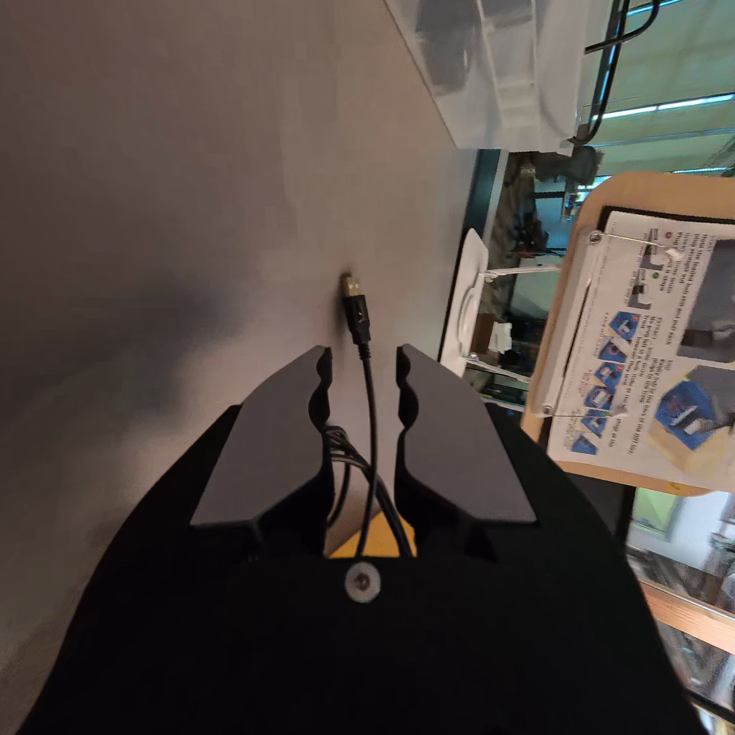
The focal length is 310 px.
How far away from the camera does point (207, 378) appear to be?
0.430ft

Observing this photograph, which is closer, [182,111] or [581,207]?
[182,111]

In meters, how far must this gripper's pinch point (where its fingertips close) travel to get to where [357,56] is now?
0.16

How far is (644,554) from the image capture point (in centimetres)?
363.0

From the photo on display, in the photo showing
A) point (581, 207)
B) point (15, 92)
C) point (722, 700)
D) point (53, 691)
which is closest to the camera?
point (53, 691)

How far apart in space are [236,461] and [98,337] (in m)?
0.06

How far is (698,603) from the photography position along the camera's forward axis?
2161 millimetres

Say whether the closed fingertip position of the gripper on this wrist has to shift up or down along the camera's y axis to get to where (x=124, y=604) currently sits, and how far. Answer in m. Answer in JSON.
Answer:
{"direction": "down", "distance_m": 0.046}

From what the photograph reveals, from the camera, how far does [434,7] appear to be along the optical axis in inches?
6.70

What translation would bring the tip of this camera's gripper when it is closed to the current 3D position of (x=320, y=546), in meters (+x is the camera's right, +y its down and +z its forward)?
(-0.029, 0.121, 0.052)

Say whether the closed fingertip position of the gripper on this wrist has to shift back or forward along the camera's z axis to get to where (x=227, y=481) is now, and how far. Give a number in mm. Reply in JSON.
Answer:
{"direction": "back", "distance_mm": 74}

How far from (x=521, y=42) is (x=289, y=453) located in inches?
10.01

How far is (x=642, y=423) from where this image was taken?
0.36 metres

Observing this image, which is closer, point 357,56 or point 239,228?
point 239,228

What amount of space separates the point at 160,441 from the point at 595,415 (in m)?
0.43

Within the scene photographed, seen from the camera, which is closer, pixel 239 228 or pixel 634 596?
pixel 634 596

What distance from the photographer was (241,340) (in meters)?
0.14

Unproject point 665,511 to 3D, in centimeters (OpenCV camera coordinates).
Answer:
(316.1, 152.2, 326.6)

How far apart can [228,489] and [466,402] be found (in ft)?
0.23

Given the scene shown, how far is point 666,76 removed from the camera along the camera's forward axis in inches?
132.11

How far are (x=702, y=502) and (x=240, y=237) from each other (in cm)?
457.9

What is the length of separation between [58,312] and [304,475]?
0.277 feet

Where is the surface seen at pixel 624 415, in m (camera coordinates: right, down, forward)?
(0.295, 0.055, 0.353)

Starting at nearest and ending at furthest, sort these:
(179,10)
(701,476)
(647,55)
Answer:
(179,10) < (701,476) < (647,55)

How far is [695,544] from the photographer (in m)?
3.05

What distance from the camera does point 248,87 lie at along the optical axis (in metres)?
0.12

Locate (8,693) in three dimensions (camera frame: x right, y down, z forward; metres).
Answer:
(-0.112, 0.101, 0.096)
